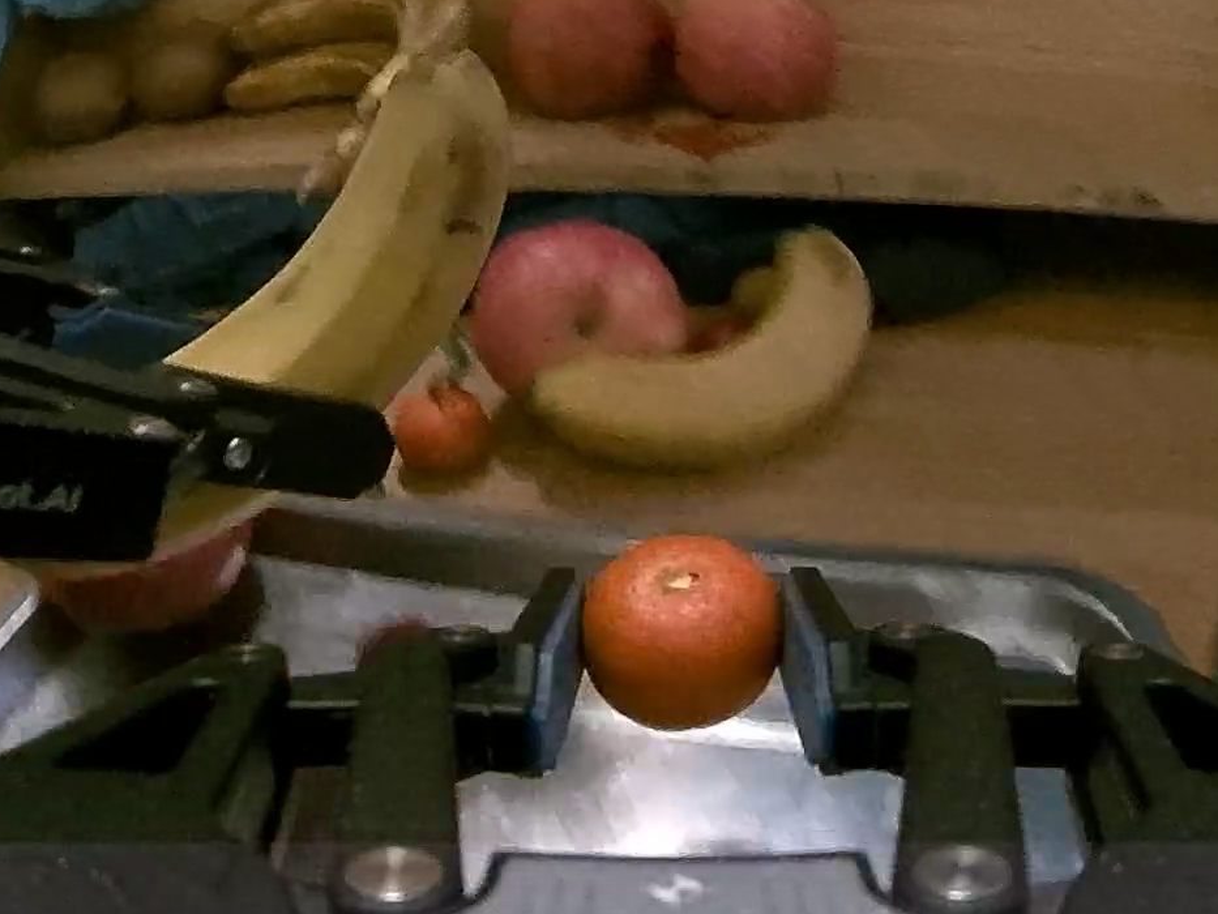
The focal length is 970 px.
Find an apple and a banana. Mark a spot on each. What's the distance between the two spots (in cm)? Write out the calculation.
Apple: at (571, 286), depth ≈ 29.0 cm
Banana: at (730, 404), depth ≈ 28.2 cm
Gap across the image ≈ 5.9 cm
Depth gap = 29.0 - 28.2 = 0.8 cm
Distance = √(gap across the image² + depth gap²) = √(5.9² + 0.8²) = 6.0 cm
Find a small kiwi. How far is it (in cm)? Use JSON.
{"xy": [77, 98], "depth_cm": 42.5}
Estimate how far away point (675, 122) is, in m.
0.383
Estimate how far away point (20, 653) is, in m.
0.212
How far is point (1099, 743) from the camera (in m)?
0.075
